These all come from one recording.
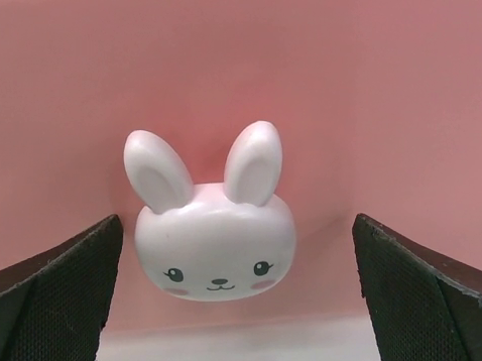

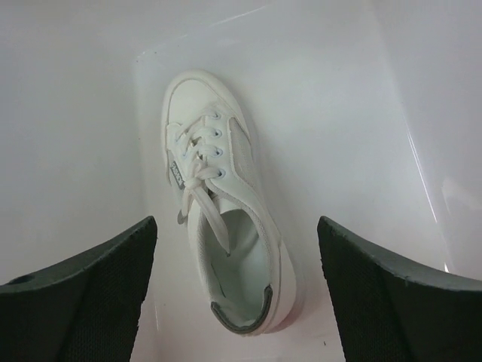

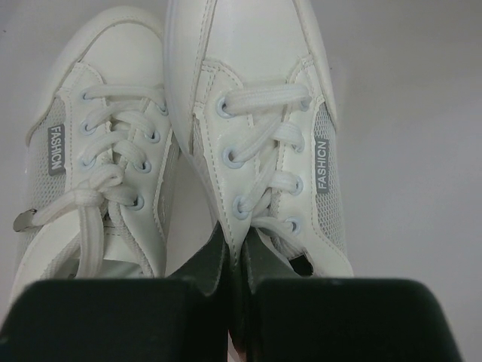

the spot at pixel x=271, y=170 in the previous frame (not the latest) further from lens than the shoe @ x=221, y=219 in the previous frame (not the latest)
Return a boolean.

true

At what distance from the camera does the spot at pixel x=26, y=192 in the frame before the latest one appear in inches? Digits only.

7.7

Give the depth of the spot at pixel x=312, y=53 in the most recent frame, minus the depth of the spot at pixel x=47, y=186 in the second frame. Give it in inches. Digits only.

-3.3

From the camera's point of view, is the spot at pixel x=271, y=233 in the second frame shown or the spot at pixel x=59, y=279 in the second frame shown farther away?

spot at pixel x=271, y=233 in the second frame shown

